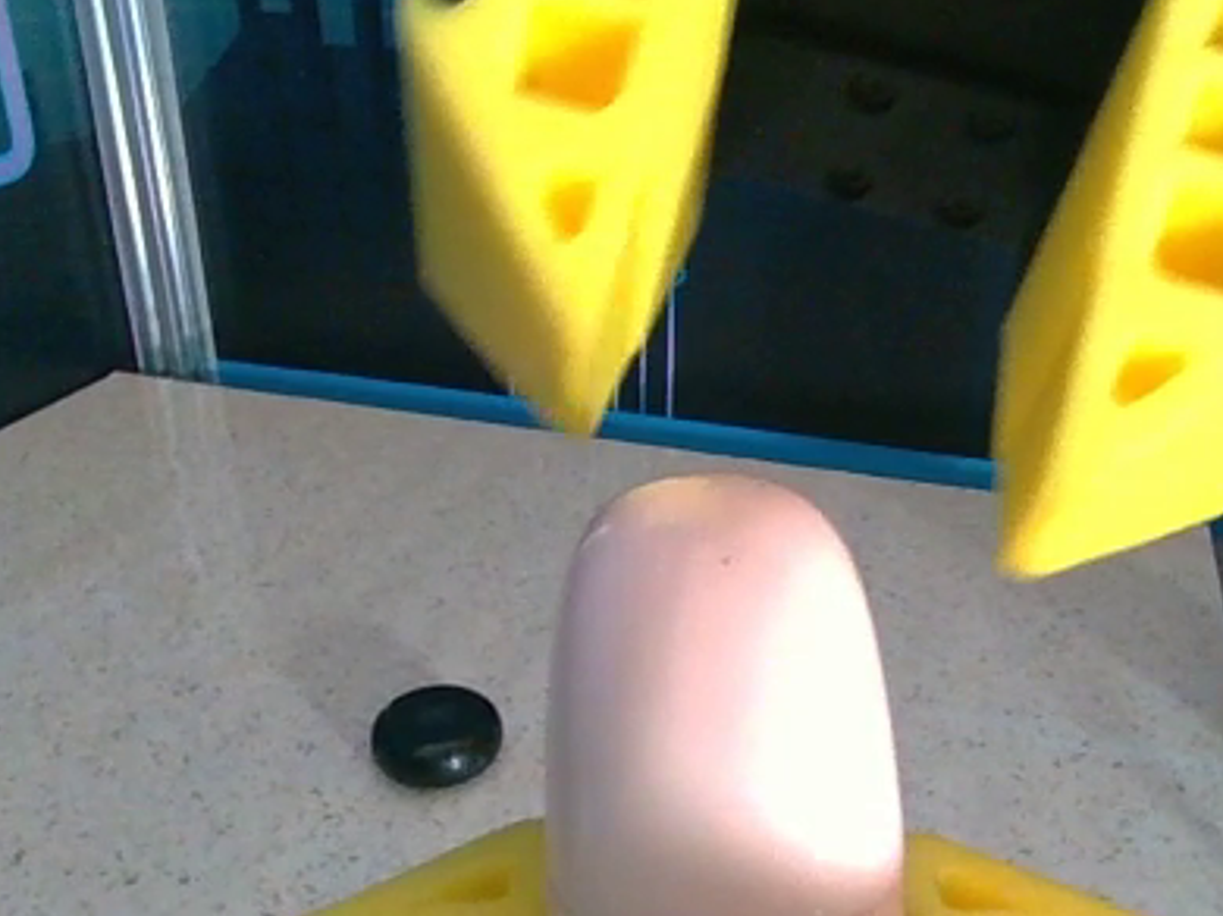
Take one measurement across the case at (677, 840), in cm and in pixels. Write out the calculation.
Physical size ≈ 1.9 cm
Opposite edges: (547, 840), (904, 840)
Size in the image = 904 - 547 = 357 px
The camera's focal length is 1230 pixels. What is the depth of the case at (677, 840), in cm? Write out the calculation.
Depth = focal length × physical size / size in the image = 1230 × 1.9 / 357 = 6.5 cm
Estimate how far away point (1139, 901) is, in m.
0.41
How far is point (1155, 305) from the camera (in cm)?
9.9
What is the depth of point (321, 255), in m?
0.82
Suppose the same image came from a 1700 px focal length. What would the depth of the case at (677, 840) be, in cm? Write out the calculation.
Depth = focal length × physical size / size in the image = 1700 × 1.9 / 357 = 9.0 cm
